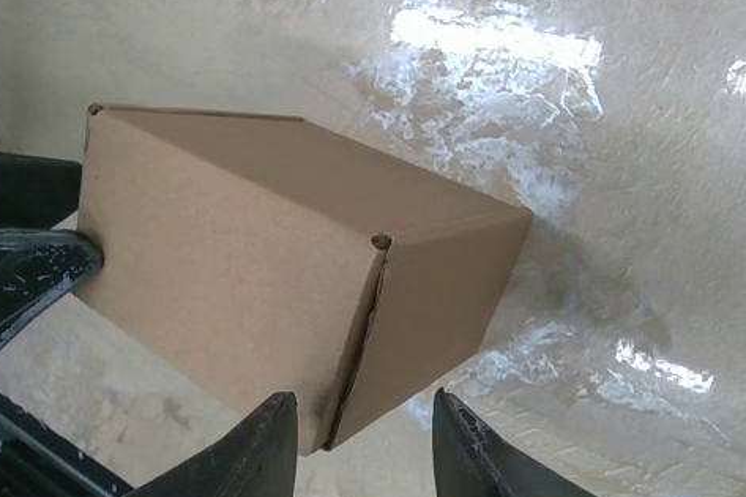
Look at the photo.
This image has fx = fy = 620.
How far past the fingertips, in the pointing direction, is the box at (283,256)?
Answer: 0.03 m
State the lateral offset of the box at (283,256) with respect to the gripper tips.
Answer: left: 0.02 m
